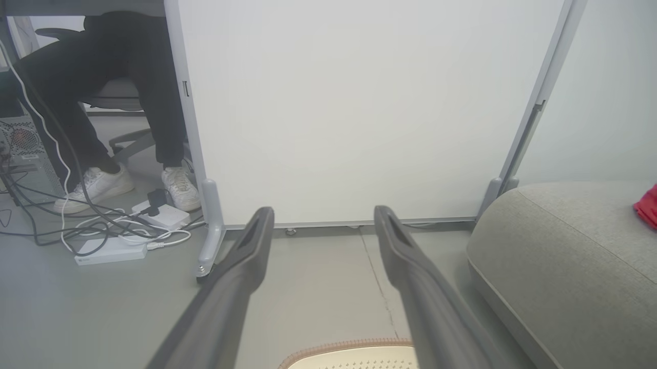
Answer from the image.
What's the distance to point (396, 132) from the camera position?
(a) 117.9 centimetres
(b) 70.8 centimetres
b
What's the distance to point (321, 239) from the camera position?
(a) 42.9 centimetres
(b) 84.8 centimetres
b
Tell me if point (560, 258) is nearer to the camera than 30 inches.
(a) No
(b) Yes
b
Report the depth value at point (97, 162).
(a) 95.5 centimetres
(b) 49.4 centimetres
a
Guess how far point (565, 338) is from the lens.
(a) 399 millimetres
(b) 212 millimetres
a
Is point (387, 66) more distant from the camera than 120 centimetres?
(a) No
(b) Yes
a
